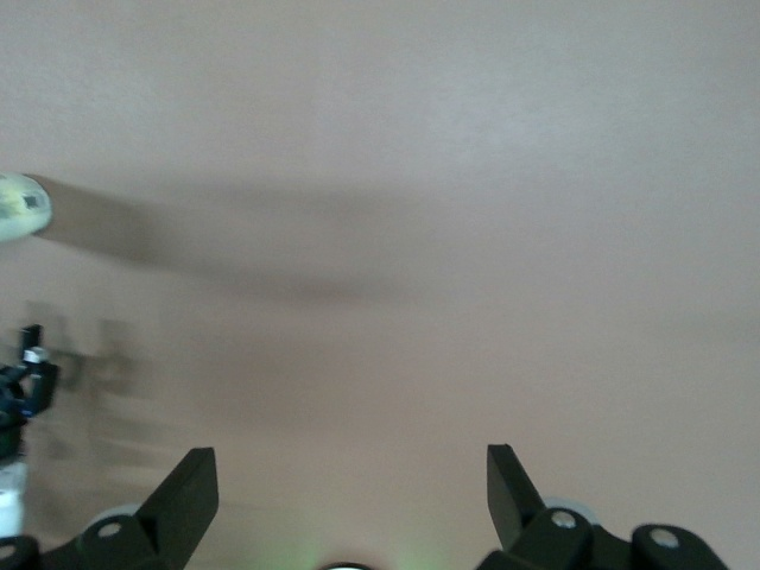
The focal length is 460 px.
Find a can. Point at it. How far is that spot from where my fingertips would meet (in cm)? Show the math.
Where the fingertips would meet: at (352, 454), depth ≈ 16.4 cm
Can: at (18, 206), depth ≈ 49.6 cm
Forward = object depth - fingertip depth = 49.6 - 16.4 = 33.2 cm
Right of the fingertips ≈ -38.6 cm
Down from the fingertips ≈ -14.8 cm
Distance = √(forward² + right² + down²) = √(33.2² + (-38.6)² + (-14.8)²) = 53.0 cm
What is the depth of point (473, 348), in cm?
56.8
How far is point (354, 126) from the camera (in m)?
0.503
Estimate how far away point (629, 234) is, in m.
0.519
